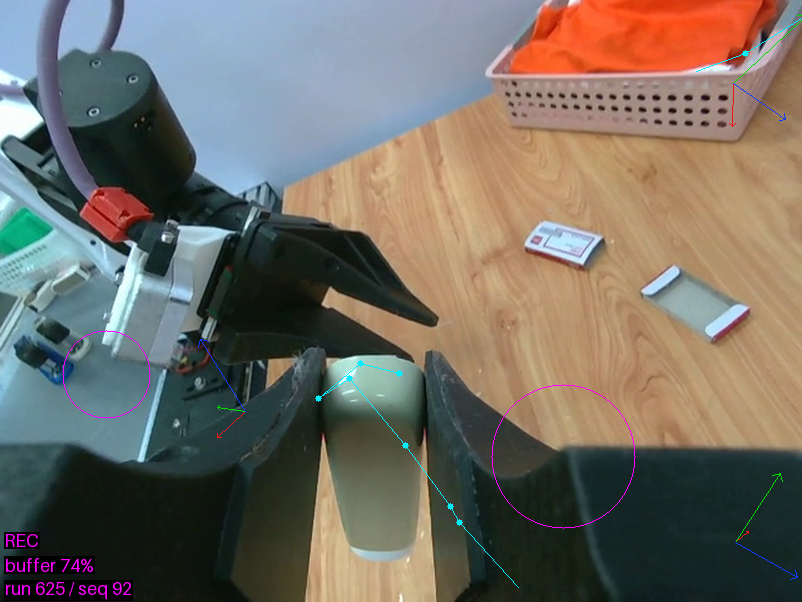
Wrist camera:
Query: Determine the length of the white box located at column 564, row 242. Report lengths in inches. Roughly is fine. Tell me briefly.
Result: Maybe 3 in.
